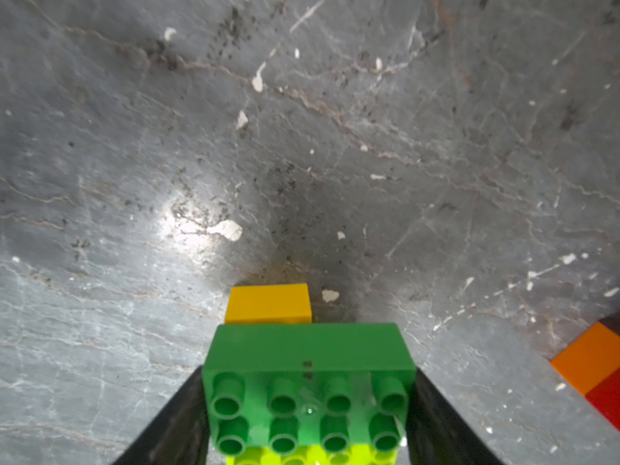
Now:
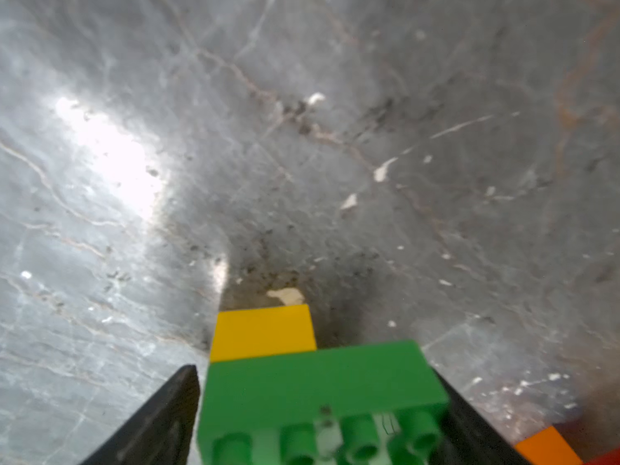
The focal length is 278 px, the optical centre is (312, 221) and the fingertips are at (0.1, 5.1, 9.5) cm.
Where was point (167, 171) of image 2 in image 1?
[80, 139]
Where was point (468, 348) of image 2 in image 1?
[439, 244]
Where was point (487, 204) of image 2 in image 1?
[381, 79]
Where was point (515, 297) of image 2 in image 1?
[468, 173]
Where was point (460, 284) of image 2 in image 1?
[395, 174]
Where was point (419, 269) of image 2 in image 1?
[342, 169]
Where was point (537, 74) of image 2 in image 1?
out of view
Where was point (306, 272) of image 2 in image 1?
[232, 200]
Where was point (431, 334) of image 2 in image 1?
[390, 238]
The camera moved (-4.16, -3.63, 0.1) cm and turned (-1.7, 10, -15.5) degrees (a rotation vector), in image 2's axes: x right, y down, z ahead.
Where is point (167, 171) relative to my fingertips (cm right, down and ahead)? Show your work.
Match in image 1: (80, 139)
Lens distortion: small
Without the rotation = (80, 139) rotated by (1.7, -10, 15.5) degrees = (19, 36)
Shift in x = 19 - 167 = -148 px
Pixels from centre = 19 - 312 = -293 px
Depth = (focal length × move right - pixels from centre × move ahead) / shift = (278 × (-4.16) - (-293) × 0.1) / (-148) = (-1156.48 - (-29.3)) / (-148) = -1127.18 / (-148) = 7.6 cm
Right of the camera = (x - centre x) × depth / focal length = (167 - 312) × 7.6 / 278 = -4.0 cm
Down from the camera = (y - centre y) × depth / focal length = (171 - 221) × 7.6 / 278 = -1.4 cm
Offset = (right, down, depth) - fingertips = (-4.0, -1.4, 7.6) - (0.1, 5.1, 9.5) = (-4.1, -6.5, -1.9) cm
Would closing now pinch that exact spot? no
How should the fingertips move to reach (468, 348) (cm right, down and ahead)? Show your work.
Match in image 1: (439, 244)
Lens distortion: small
Without the rotation = (439, 244) rotated by (1.7, -10, 15.5) degrees = (376, 259)
Shift in x = 376 - 468 = -92 px
Pixels from centre = 376 - 312 = 64 px
Depth = (focal length × move right - pixels from centre × move ahead) / shift = (278 × (-4.16) - 64 × 0.1) / (-92) = (-1156.48 - 6.4) / (-92) = -1162.88 / (-92) = 12.6 cm
Right of the camera ≈ 7.1 cm
Down from the camera ≈ 5.4 cm
Offset = (right, down, depth) - fingertips = (7.1, 5.4, 12.6) - (0.1, 5.1, 9.5) = (7.0, 0.3, 3.1) cm
Would closing now pinch that exact spot? no
